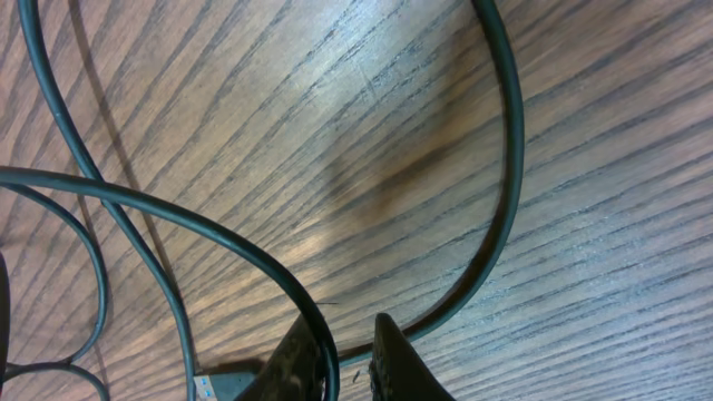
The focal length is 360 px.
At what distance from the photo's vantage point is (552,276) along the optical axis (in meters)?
0.11

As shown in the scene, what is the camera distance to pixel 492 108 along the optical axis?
97 millimetres

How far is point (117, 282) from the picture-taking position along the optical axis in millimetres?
164

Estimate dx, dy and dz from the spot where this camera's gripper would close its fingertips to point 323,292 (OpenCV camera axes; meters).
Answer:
(-0.011, 0.001, 0.043)

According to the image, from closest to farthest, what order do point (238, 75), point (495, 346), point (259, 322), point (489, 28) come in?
point (489, 28) < point (238, 75) < point (495, 346) < point (259, 322)

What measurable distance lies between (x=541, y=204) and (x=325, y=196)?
0.07 meters

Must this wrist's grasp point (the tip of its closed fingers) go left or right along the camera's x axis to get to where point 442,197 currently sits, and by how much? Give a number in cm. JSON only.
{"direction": "right", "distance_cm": 2.7}

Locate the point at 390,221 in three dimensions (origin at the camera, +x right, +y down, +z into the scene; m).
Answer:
(0.012, 0.007, 0.118)

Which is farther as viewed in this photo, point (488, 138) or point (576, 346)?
point (576, 346)

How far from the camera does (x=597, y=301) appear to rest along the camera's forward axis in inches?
4.45

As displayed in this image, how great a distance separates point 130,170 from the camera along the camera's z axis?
0.441 feet

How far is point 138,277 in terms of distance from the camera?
0.16 meters

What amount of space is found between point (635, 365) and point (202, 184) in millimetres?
160

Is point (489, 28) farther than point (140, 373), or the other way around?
point (140, 373)

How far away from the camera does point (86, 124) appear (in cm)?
13.0

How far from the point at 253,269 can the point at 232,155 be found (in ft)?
0.15

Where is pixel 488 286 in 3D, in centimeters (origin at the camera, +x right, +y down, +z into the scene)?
(4.5, 2.9, 12.0)

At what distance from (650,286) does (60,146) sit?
8.21 inches

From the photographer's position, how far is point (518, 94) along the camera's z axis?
0.09 metres

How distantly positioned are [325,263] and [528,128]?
0.08 meters

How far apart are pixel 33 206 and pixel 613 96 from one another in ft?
0.71

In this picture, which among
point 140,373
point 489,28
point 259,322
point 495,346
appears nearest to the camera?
point 489,28

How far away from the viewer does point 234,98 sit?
0.369ft

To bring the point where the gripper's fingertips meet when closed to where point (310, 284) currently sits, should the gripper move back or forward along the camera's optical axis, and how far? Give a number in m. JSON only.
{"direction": "forward", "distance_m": 0.043}

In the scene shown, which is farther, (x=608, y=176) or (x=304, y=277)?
(x=304, y=277)

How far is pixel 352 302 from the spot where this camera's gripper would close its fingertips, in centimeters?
4.2

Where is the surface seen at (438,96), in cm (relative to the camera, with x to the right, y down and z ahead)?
(2.3, -2.8, 9.8)
